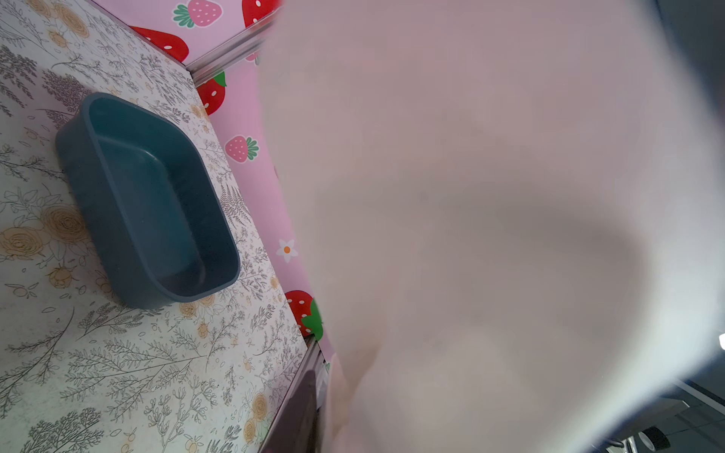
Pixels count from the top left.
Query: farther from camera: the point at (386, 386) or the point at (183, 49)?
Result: the point at (183, 49)
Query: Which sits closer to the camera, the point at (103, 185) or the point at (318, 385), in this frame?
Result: the point at (103, 185)
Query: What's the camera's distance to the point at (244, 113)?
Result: 66.8 centimeters
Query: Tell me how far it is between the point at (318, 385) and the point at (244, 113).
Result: 68.3 centimeters
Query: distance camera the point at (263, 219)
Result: 69.5 centimeters
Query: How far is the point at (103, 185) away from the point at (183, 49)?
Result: 50.0 centimeters
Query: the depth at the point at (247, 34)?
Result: 60.6 centimeters
